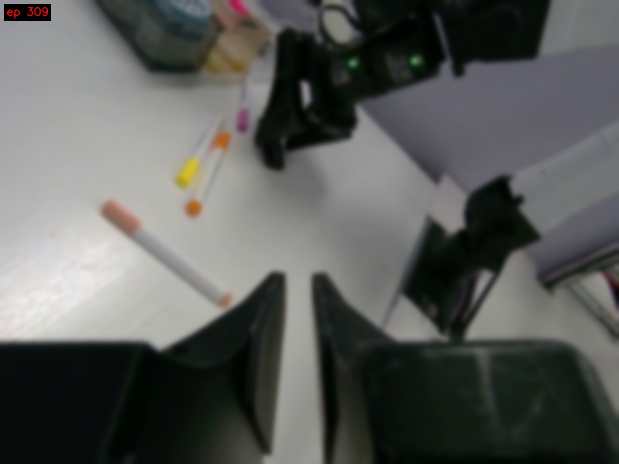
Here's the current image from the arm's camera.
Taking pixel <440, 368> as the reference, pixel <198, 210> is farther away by 31 cm.
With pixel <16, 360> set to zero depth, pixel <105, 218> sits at 26 cm.
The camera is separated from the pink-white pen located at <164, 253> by 30 cm.
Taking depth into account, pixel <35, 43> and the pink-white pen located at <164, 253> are 24 cm apart.
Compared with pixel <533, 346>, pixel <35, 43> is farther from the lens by 31 cm.
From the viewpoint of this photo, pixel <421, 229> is 58 cm away.
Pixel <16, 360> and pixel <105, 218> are 29 cm apart.
